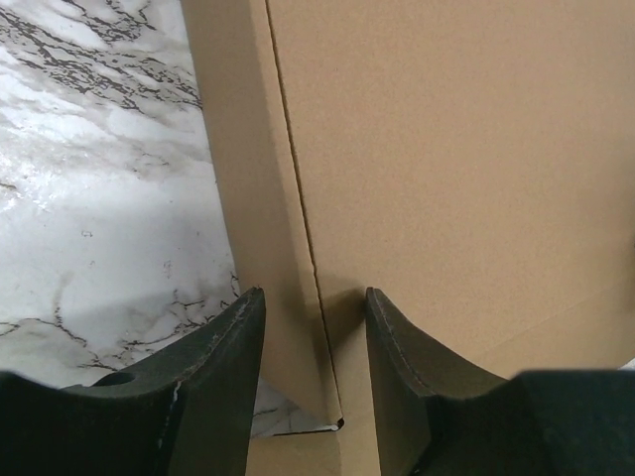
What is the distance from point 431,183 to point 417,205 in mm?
11

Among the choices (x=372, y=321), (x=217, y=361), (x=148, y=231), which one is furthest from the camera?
(x=148, y=231)

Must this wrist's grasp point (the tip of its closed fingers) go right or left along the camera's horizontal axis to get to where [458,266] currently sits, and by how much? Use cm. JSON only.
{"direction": "right", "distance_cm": 5.9}

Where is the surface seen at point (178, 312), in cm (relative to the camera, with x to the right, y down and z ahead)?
(-5.7, 3.1, 17.7)

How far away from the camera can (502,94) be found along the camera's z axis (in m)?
0.184

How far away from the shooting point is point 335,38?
142 millimetres

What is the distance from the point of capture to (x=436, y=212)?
0.541ft

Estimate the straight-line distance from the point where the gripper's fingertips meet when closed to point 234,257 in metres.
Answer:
0.052

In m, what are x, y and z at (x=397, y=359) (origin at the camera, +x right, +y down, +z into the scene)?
(0.016, 0.024, 0.085)

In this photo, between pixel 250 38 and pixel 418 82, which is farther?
pixel 418 82

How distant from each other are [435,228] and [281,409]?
11.2 centimetres

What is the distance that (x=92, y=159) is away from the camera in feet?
0.524

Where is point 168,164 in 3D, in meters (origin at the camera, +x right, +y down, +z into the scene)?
(-0.059, -0.029, 0.174)

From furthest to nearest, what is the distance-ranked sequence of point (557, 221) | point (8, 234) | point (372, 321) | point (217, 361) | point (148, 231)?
point (557, 221)
point (148, 231)
point (8, 234)
point (372, 321)
point (217, 361)

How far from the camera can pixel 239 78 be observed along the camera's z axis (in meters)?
0.146

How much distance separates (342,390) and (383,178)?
0.075 metres

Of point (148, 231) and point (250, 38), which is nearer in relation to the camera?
point (250, 38)

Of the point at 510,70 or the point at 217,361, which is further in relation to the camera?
the point at 510,70

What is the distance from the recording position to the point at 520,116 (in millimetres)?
191

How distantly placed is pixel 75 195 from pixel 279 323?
0.284 ft

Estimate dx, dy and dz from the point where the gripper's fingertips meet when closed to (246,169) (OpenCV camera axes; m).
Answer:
(-0.024, -0.045, 0.007)

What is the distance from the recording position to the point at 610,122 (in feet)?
0.757

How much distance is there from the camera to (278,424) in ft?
0.664

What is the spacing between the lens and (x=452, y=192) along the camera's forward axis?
170mm

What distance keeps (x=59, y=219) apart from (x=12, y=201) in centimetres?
1.5

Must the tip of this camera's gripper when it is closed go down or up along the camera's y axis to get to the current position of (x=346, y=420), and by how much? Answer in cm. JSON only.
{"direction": "down", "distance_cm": 4.3}

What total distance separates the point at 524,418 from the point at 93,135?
16.8cm
